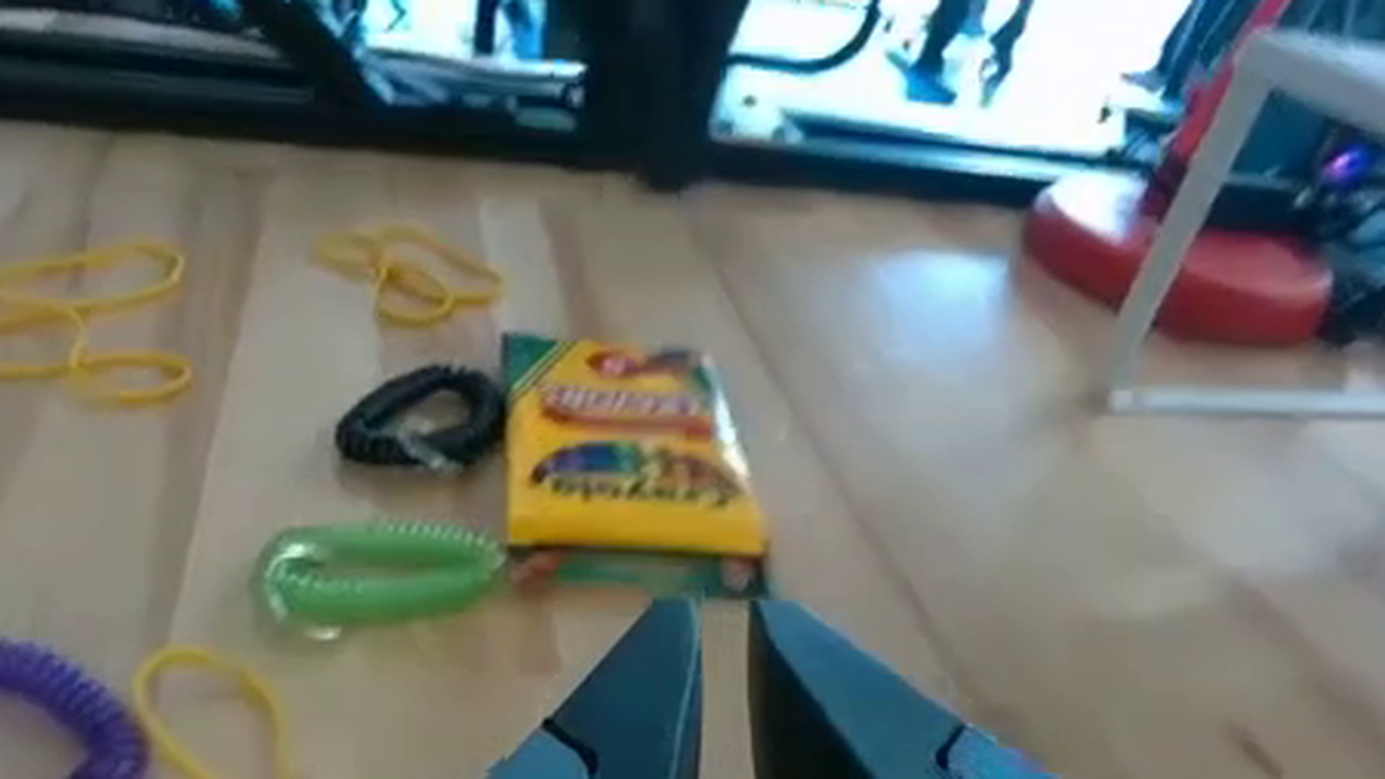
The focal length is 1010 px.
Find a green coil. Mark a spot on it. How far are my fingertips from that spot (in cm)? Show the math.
Where the fingertips would meet: pixel (745, 658), depth ~ 10.9 cm
Green coil: pixel (383, 571), depth ~ 24.7 cm
Forward = object depth - fingertip depth = 24.7 - 10.9 = 13.8 cm
Right of the fingertips ~ -7.6 cm
Down from the fingertips ~ 0.2 cm
Total distance = sqrt(forward**2 + right**2 + down**2) = sqrt(13.8**2 + (-7.6)**2 + 0.2**2) = 15.8 cm
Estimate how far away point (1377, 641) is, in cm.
29.6
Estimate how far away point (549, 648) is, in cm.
24.0
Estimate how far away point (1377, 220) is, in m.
0.51
